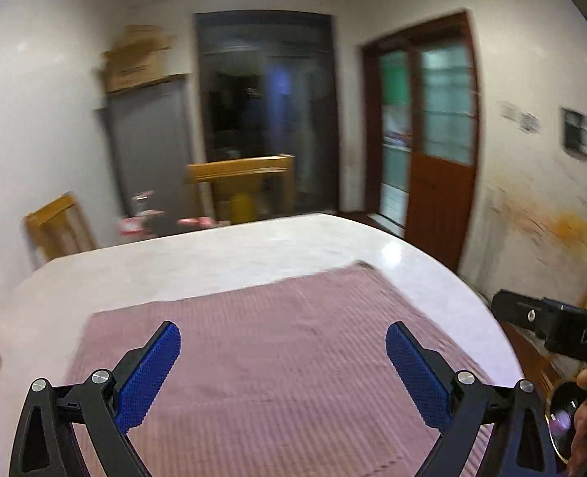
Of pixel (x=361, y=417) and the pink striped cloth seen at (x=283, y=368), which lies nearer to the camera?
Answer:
pixel (x=361, y=417)
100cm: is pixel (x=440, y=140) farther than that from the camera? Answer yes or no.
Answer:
yes
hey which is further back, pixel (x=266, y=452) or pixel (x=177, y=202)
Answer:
pixel (x=177, y=202)
